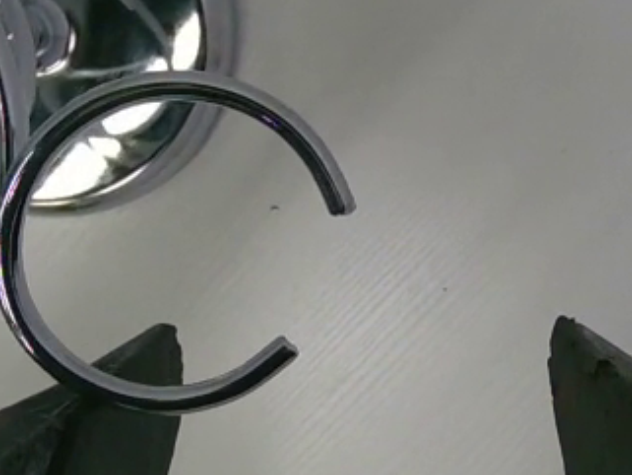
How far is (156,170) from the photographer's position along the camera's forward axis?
0.321 metres

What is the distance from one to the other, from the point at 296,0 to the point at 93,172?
10.6 cm

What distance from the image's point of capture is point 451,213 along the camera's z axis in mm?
331

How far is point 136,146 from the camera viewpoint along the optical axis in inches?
12.30

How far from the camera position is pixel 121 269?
13.51 inches

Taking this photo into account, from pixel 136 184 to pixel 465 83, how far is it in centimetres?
14.1

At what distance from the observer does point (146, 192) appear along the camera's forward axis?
13.11 inches

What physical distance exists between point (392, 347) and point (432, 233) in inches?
2.19

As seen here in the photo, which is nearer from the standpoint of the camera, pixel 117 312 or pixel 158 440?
pixel 158 440

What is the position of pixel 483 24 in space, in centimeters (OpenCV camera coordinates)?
(6.9, -8.7, 31.1)

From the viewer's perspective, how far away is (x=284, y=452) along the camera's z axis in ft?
1.188

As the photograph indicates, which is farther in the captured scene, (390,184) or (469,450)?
(469,450)

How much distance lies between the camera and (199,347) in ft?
1.152

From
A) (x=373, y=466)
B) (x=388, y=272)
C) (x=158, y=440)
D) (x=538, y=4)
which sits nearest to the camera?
(x=158, y=440)

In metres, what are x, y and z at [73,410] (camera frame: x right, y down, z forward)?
(-0.031, 0.022, 0.102)

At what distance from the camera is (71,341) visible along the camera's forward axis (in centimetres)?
35.2

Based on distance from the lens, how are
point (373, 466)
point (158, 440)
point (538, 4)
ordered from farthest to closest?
point (373, 466)
point (538, 4)
point (158, 440)

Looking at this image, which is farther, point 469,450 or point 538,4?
point 469,450

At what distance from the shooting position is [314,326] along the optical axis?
346mm

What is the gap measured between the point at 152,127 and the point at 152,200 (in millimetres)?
38

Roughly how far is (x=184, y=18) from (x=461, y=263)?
0.153m

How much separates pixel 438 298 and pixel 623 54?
0.429 feet

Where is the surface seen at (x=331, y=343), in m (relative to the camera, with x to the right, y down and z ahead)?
(0.008, 0.048, 0.348)
